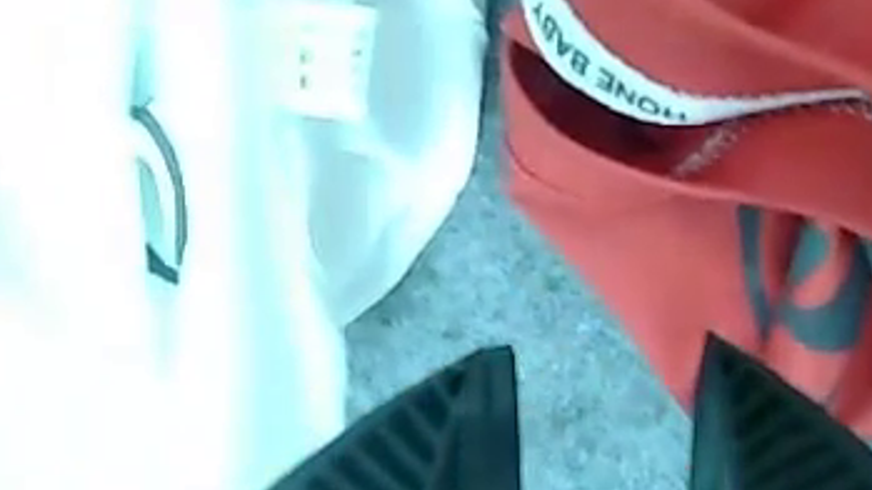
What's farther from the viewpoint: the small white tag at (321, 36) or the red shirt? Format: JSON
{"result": "red shirt"}

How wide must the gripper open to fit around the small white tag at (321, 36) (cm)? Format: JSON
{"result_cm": 1.2}

